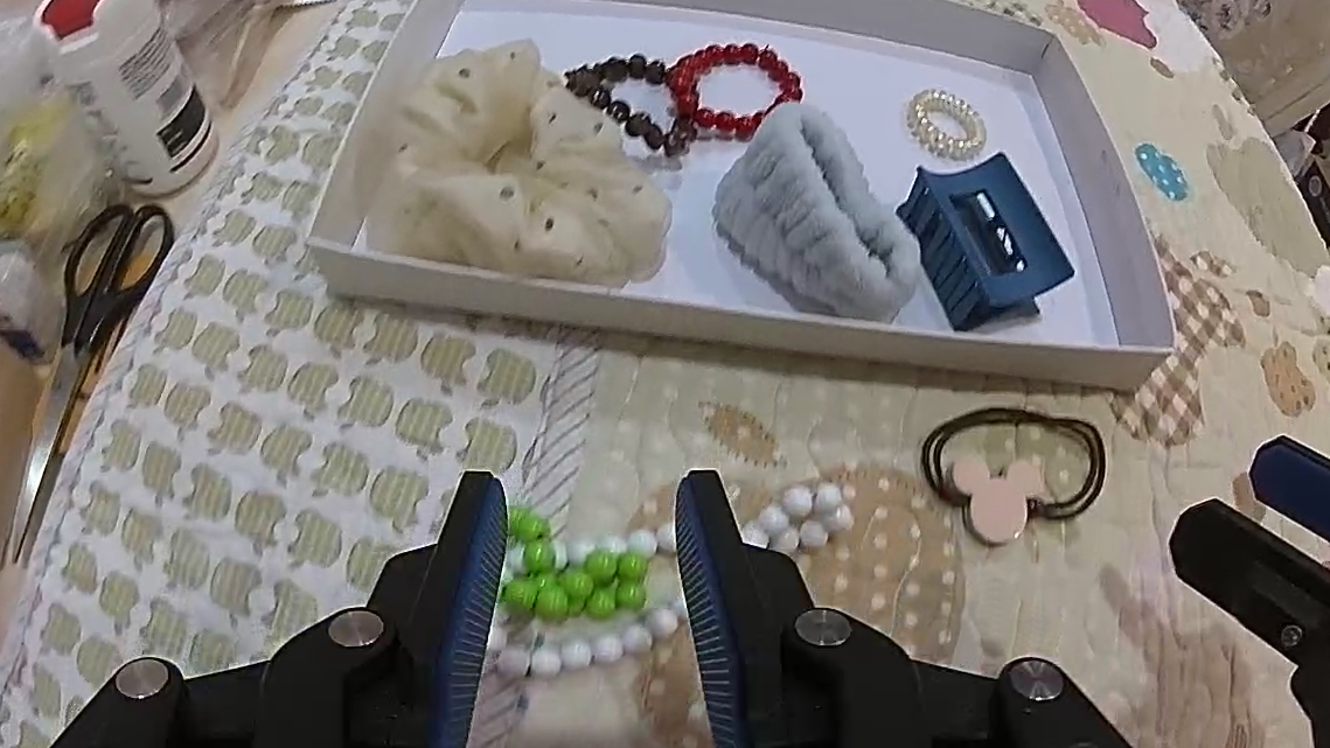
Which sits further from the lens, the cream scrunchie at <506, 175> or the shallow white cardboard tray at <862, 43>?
shallow white cardboard tray
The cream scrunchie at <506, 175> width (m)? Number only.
0.098
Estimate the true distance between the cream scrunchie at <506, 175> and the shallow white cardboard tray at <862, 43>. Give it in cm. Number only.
22.6
